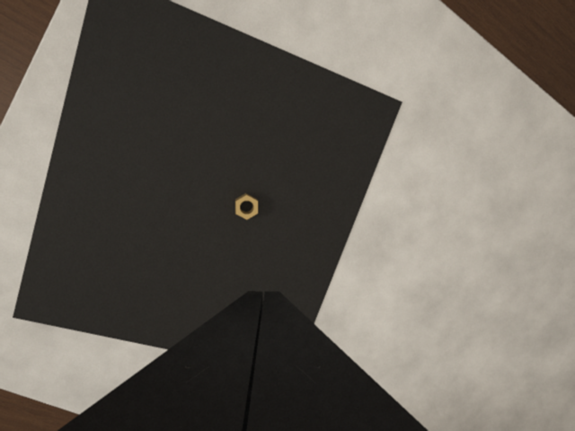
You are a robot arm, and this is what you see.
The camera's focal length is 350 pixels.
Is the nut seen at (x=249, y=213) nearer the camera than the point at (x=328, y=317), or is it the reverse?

The closer one is the nut seen at (x=249, y=213).

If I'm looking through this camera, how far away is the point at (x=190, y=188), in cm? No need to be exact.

It's 31 centimetres away.

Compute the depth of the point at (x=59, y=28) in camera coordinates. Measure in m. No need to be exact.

About 0.27 metres from the camera.

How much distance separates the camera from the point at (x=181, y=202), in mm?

Roughly 309 millimetres from the viewpoint.

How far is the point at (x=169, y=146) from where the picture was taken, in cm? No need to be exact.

Maybe 30 centimetres.

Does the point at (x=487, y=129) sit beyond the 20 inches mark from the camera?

no

